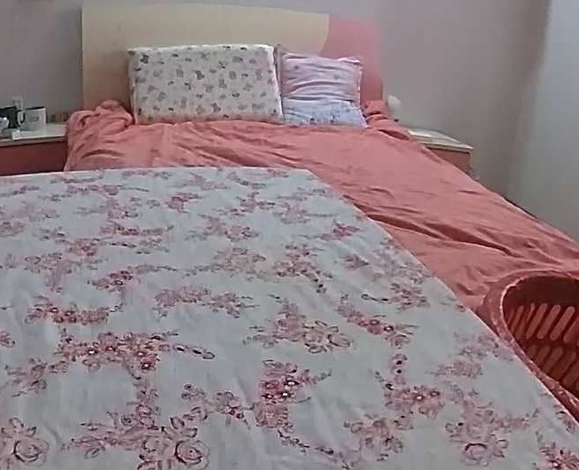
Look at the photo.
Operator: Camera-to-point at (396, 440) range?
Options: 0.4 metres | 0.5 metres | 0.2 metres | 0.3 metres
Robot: 0.3 metres
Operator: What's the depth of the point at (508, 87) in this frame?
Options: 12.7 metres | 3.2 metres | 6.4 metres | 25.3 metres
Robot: 3.2 metres
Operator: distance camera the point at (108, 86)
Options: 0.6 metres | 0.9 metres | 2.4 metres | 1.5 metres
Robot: 2.4 metres
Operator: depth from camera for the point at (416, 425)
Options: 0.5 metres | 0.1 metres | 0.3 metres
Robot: 0.3 metres
